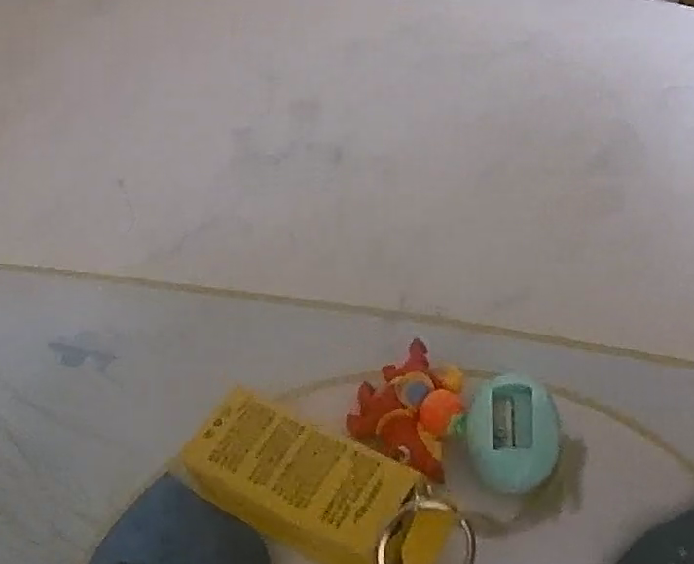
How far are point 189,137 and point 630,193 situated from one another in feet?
0.75

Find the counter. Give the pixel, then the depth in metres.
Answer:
[286, 151], 0.363 metres

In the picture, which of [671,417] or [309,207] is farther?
[309,207]

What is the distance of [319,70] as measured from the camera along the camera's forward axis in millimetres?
410

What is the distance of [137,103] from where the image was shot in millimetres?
421

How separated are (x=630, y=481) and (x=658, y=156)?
0.18 metres

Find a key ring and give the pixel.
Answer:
(427, 546)

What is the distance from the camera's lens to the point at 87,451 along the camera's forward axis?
0.26 metres

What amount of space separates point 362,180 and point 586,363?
0.456 feet

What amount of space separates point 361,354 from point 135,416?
0.296 feet

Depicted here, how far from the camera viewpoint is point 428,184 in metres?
0.33

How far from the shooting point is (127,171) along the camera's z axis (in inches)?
14.72

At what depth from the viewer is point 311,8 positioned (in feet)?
1.53

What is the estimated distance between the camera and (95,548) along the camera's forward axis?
232 mm

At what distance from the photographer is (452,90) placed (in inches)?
14.93

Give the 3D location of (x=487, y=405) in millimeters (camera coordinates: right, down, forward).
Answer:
(45, 39, 227)

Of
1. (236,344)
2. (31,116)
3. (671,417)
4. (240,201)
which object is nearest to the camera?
(671,417)

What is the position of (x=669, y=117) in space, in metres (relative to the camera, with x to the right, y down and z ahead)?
(0.165, -0.091, 0.347)

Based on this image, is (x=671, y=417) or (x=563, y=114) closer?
(x=671, y=417)
